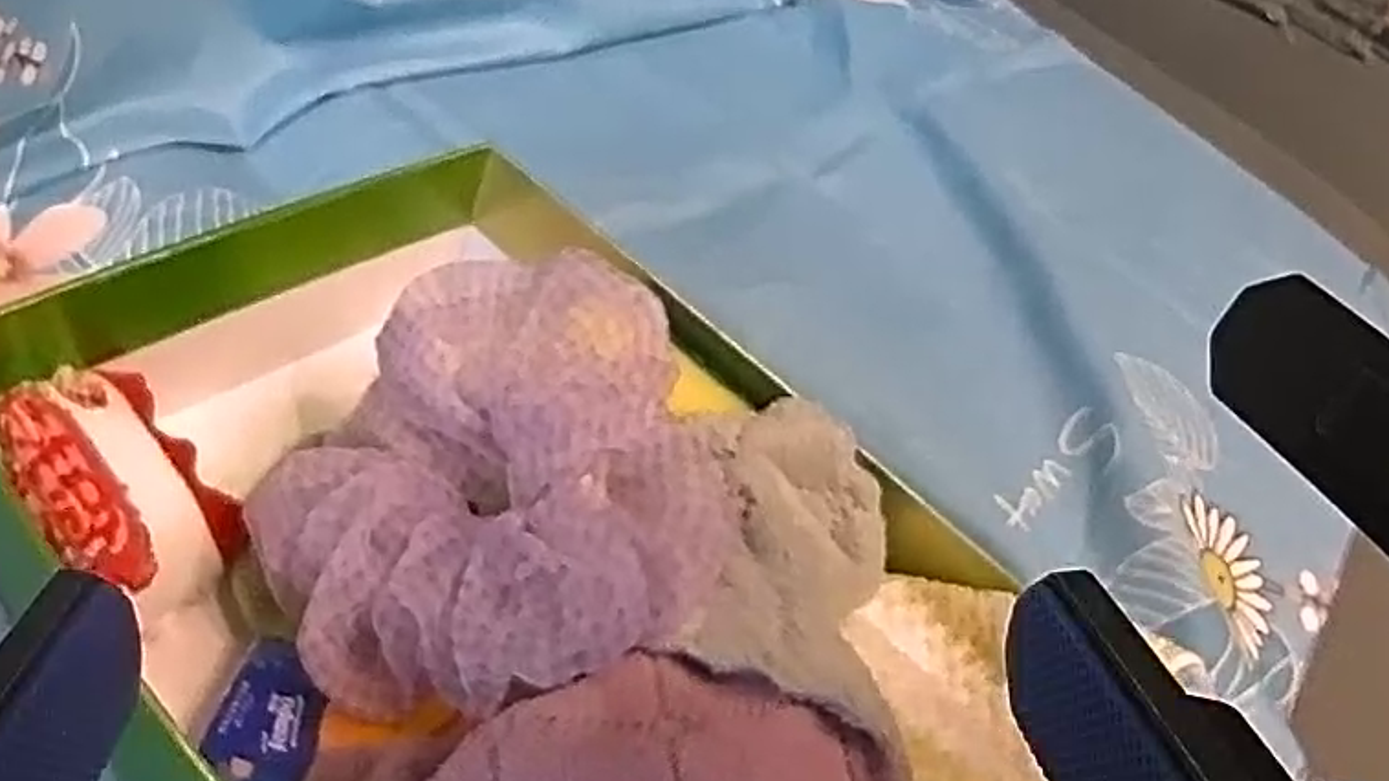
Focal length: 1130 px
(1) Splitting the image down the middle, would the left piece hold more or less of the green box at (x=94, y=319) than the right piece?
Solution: More
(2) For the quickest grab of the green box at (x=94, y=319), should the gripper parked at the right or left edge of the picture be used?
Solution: Left
